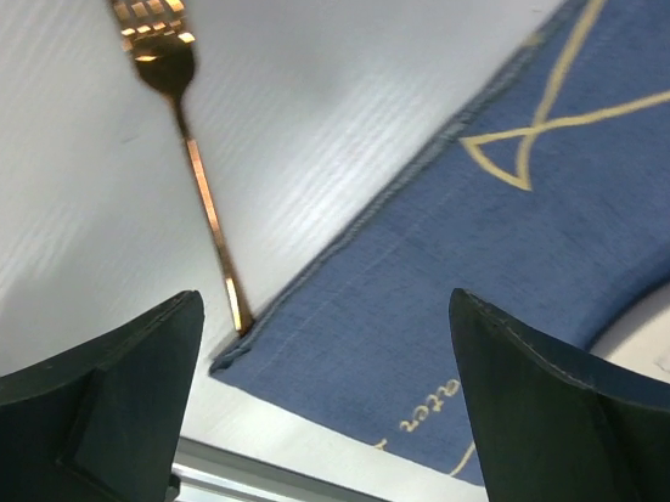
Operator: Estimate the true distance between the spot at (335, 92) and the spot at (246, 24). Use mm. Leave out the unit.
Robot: 42
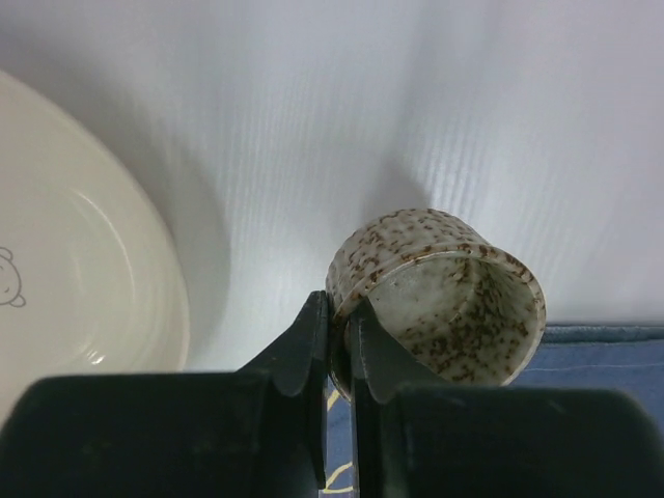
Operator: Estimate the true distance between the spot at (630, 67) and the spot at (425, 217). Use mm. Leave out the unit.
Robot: 112
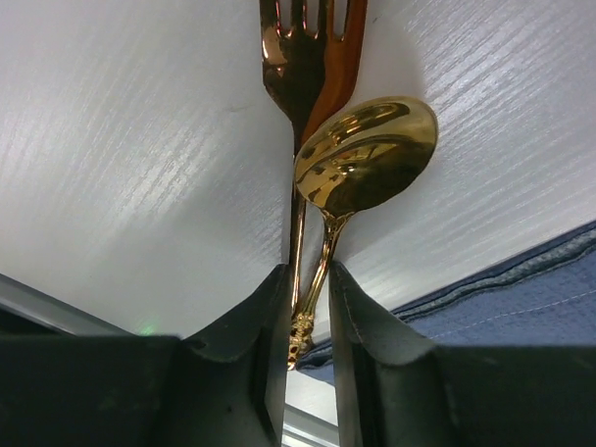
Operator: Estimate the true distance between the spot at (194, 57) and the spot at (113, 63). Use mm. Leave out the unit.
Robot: 23
